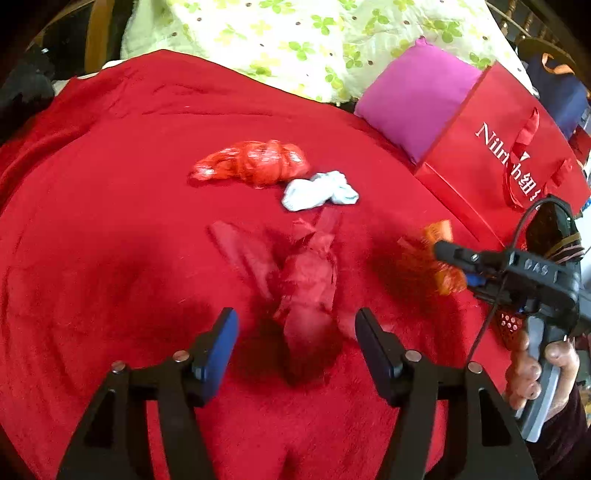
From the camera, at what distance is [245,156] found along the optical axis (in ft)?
0.68

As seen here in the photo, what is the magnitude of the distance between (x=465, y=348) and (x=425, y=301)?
86 millimetres

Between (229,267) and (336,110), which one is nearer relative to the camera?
(229,267)

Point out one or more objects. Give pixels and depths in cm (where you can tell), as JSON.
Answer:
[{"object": "crumpled red plastic bag", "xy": [255, 163], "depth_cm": 20.7}, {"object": "orange wrapper", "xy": [440, 266], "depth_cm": 16.8}, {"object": "purple cushion", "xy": [417, 100], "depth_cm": 39.3}, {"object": "red blanket", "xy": [111, 222], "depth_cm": 15.6}, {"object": "green-flowered quilt", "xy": [314, 41]}, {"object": "red paper carrier bag", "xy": [491, 148]}]

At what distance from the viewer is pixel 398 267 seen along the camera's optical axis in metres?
0.22

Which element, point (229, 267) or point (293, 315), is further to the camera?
point (229, 267)

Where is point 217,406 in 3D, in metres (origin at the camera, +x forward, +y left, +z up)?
(0.110, 0.048, -0.095)

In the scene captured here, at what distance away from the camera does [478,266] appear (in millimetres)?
133

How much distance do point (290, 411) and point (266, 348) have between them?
1.86 inches

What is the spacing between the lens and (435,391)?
52 millimetres

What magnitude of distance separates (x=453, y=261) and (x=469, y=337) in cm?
13.7

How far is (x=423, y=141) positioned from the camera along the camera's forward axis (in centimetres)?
41.3

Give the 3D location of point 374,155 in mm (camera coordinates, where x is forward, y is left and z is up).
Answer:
(385, -153, 187)

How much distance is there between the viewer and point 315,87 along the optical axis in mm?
612

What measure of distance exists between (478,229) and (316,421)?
0.46 metres

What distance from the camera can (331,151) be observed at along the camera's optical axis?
0.33m

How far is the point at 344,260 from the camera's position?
20.3 cm

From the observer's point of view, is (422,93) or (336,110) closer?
(422,93)
